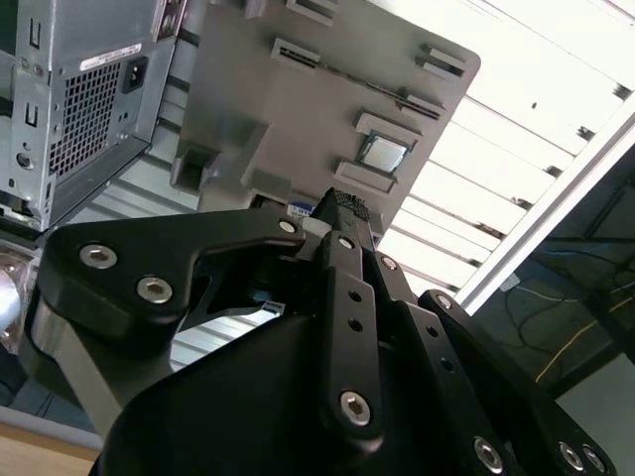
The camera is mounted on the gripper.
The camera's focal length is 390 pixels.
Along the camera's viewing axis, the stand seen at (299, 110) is 0.339 metres out.
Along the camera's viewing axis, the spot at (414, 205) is 0.392 metres out.
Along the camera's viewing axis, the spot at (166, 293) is 0.075 metres out.
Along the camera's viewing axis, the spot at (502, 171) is 0.370 metres out.
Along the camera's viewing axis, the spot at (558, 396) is 1.752 metres out.
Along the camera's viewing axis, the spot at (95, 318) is 0.070 metres out.
